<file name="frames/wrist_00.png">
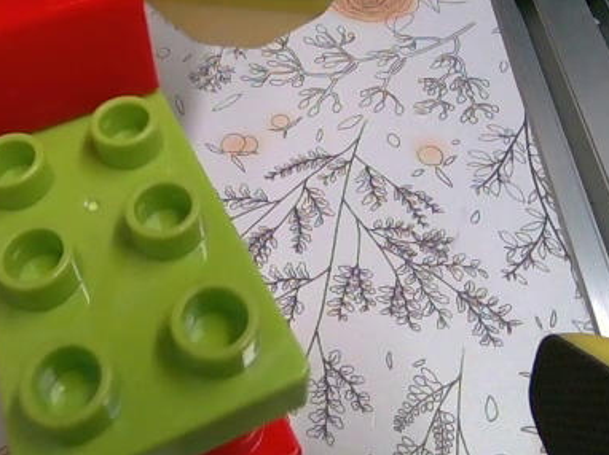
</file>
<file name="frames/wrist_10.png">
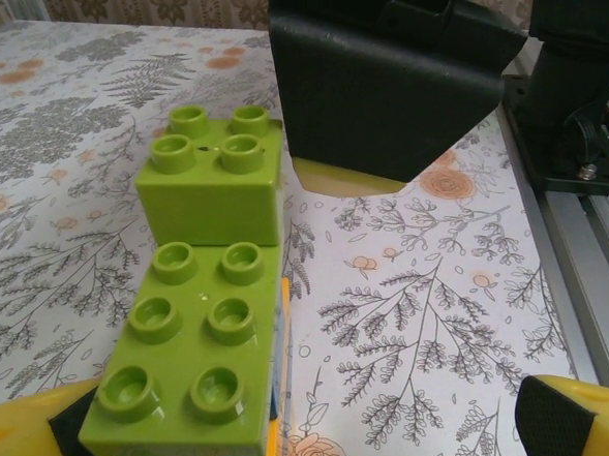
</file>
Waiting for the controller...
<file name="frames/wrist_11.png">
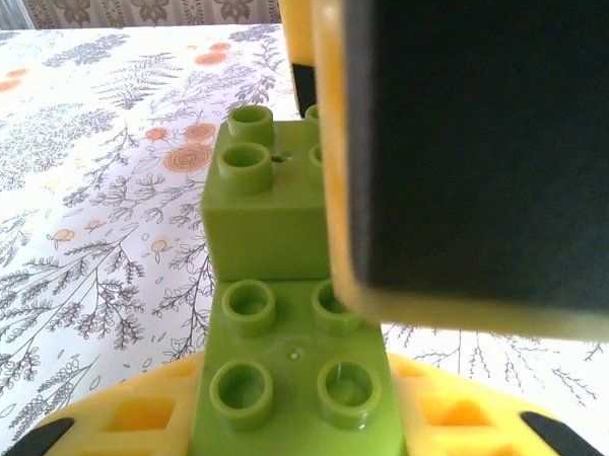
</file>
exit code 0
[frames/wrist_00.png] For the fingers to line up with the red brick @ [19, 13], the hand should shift 1.0 inches to the left.
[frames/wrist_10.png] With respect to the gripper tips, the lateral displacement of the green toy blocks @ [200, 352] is 0.9 inches to the left.
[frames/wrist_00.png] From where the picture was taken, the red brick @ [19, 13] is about 3.1 inches away.
